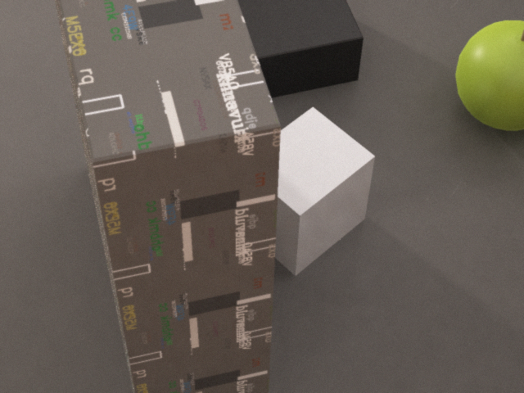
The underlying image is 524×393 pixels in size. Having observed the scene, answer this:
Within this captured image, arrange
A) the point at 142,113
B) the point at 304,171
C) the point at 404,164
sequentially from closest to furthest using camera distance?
1. the point at 142,113
2. the point at 304,171
3. the point at 404,164

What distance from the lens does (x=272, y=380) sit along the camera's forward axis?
0.581 m

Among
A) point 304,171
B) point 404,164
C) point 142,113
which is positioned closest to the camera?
point 142,113

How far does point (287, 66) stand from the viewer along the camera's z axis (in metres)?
0.676

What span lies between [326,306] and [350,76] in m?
0.170

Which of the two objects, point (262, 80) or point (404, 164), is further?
point (404, 164)

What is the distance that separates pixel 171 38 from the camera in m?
0.344

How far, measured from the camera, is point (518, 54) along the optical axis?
0.639m

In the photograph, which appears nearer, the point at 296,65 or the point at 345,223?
the point at 345,223

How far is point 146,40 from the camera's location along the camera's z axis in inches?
13.52

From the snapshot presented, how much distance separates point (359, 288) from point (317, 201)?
69 mm

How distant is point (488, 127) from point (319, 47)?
4.72 inches

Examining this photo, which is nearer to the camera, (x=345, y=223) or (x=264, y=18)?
(x=345, y=223)

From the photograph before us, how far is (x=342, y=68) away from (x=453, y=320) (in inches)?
7.25

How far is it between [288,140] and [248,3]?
0.430 feet

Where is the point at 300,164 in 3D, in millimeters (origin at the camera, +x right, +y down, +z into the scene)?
(21, -17, 589)

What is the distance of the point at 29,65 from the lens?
71.1 centimetres

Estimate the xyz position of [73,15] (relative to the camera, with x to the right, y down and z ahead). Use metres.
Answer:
(-0.061, -0.059, 0.349)

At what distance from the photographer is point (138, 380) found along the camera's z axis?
17.09 inches

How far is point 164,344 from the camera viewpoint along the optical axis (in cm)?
41.6

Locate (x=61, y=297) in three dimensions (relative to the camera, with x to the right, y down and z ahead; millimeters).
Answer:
(-113, 57, 609)

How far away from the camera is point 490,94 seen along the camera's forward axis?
645 millimetres

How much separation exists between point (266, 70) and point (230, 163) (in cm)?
34.8
